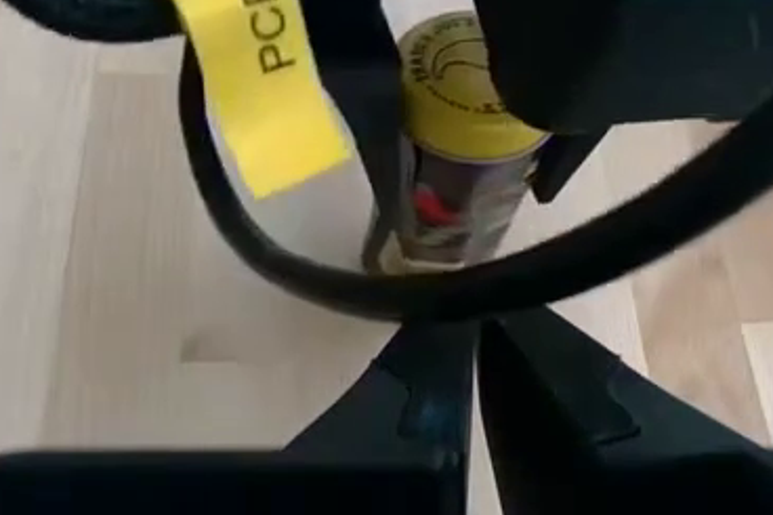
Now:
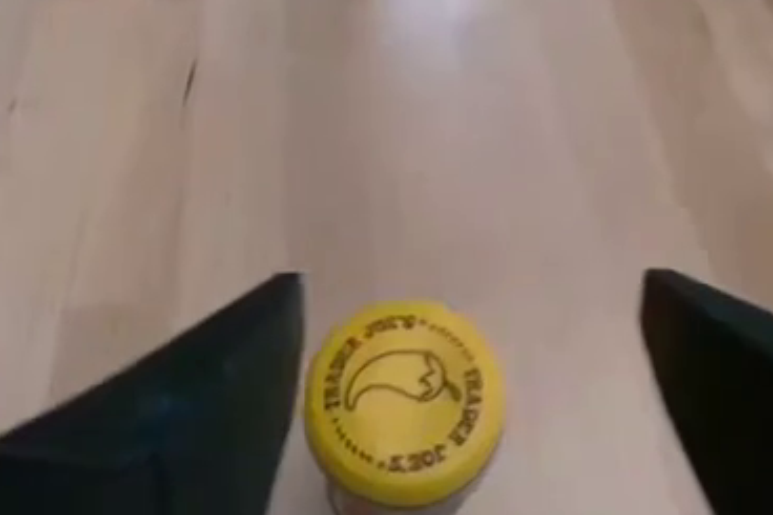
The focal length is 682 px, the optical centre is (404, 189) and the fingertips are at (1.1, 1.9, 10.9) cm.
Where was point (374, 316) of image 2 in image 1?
[446, 18]
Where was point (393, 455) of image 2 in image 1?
[484, 103]
